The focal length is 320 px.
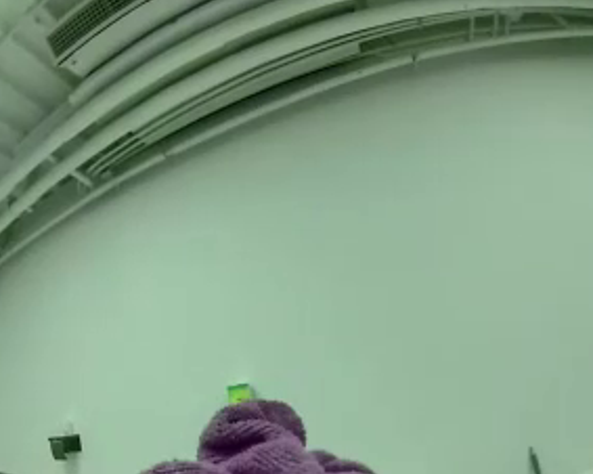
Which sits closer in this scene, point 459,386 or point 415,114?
point 459,386

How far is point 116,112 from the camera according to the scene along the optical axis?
1586mm

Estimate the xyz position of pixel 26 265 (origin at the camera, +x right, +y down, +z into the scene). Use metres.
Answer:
(-2.073, 0.072, 1.999)

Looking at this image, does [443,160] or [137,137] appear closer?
[443,160]

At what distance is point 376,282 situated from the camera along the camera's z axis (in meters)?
1.243

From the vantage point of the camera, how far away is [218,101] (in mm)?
1740

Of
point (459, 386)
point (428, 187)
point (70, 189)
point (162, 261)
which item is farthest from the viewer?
point (70, 189)

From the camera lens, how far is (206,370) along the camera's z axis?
125.6cm

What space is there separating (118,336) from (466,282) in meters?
1.659

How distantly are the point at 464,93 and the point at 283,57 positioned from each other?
2.867 feet

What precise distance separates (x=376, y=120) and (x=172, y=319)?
1.358 m

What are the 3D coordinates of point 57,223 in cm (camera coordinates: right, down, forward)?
(-171.7, -20.8, 202.3)

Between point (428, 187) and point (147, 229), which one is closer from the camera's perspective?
point (428, 187)

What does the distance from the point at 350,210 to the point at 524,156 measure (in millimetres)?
820

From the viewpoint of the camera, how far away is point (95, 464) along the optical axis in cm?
118.7

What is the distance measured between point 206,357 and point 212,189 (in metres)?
0.857

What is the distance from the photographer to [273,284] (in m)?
1.348

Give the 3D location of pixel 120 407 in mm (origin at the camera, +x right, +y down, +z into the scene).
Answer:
(-901, 817, 1287)

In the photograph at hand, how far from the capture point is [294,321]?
1.253 metres

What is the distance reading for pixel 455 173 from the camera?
1362 mm

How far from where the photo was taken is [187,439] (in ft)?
3.735

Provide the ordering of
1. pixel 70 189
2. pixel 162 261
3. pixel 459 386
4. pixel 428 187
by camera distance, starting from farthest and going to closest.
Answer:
pixel 70 189 → pixel 162 261 → pixel 428 187 → pixel 459 386

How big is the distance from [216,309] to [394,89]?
1.392m
